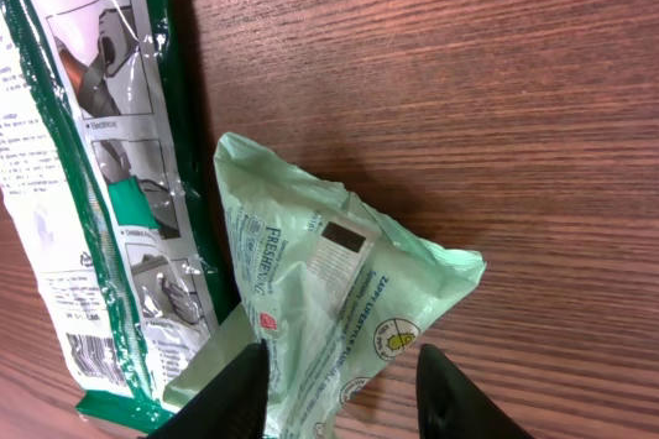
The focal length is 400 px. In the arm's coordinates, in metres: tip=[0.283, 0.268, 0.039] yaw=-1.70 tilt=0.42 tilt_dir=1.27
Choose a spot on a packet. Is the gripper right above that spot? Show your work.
Packet: at (348, 283)
Where the gripper would land: (357, 337)
Gap right in the image ≈ -0.004 m
Gap up in the image ≈ 0.014 m
Image right, in the arm's axes = (cos(yaw), sin(yaw)) = (cos(-1.70), sin(-1.70)) = (-0.129, -0.992)
Image up, in the arm's axes = (-sin(yaw), cos(yaw)) = (0.992, -0.129)
Move = gap right · image right + gap up · image up = -0.004 · (-0.129, -0.992) + 0.014 · (0.992, -0.129) = (0.014, 0.002) m
Target = tip + move = (0.283, 0.268) + (0.014, 0.002) = (0.297, 0.270) m
Distance to move = √(0.014² + 0.002²) = 0.014 m
Lined up (within 0.02 m)? 0.014 < 0.02, so yes
